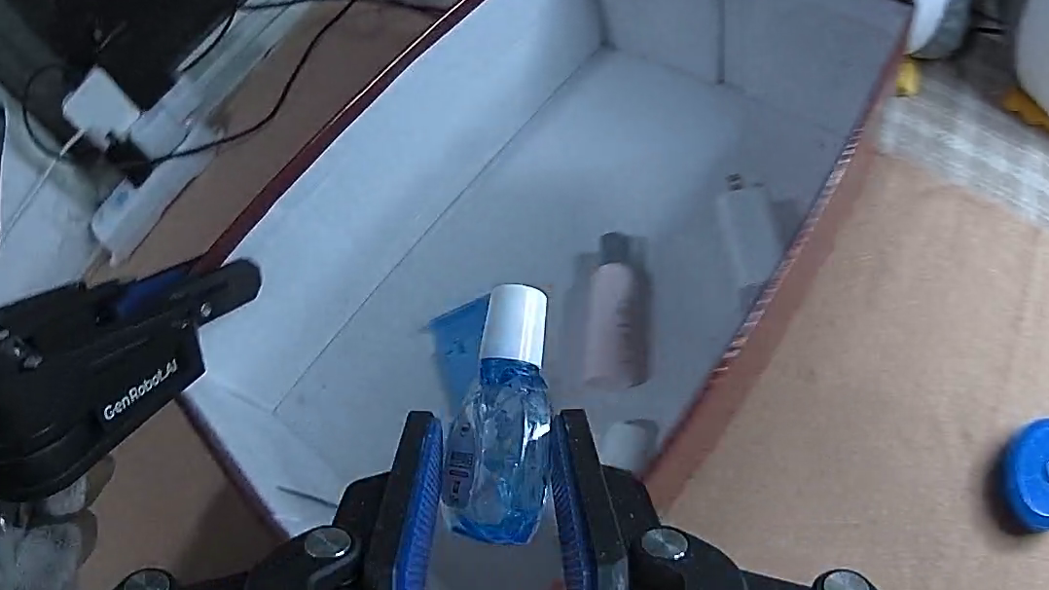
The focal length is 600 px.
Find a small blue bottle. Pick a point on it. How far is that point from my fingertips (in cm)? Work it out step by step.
Where the fingertips would meet: pixel (499, 437), depth ≈ 12.9 cm
Small blue bottle: pixel (499, 438), depth ≈ 11.3 cm
Forward = object depth - fingertip depth = 11.3 - 12.9 = -1.6 cm
Right of the fingertips ≈ 0.0 cm
Down from the fingertips ≈ -0.4 cm
Total distance = sqrt(forward^2 + right^2 + down^2) = sqrt((-1.6)^2 + 0.0^2 + (-0.4)^2) = 1.6 cm
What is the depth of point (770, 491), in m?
0.217
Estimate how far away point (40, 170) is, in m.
0.364
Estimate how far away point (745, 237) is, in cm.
23.7
